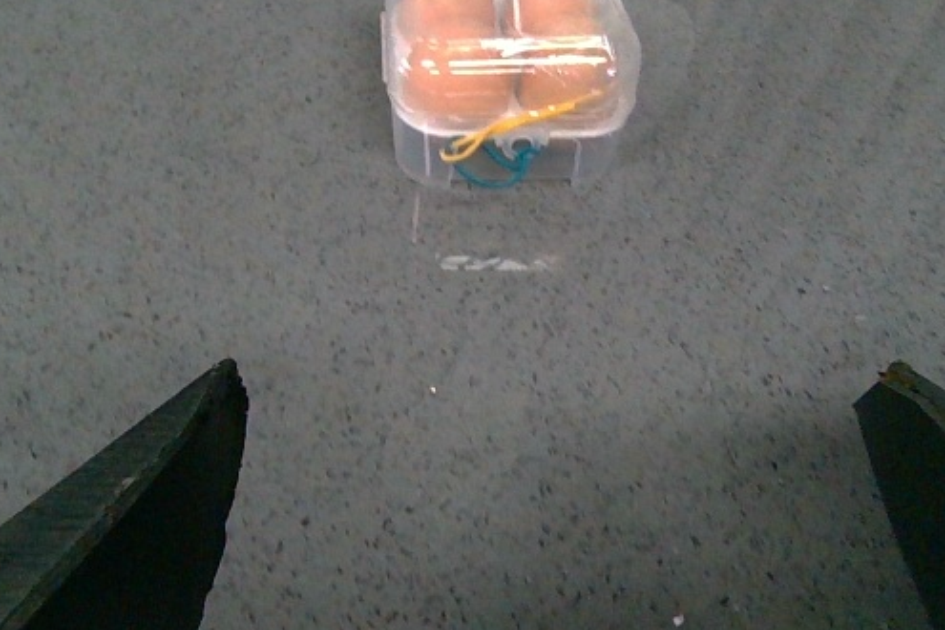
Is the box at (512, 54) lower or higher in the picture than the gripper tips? In the picture, the box at (512, 54) appears higher than the gripper tips.
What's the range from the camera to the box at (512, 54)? 0.285 m from the camera.
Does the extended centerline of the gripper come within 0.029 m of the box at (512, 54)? Yes
